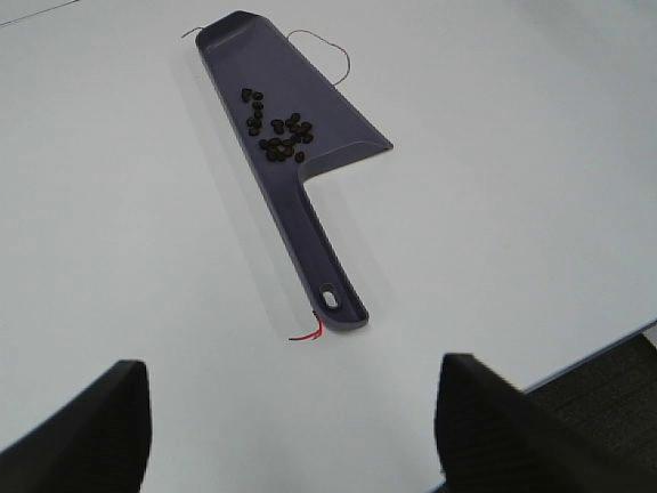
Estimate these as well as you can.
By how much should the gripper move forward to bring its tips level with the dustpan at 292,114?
382 mm
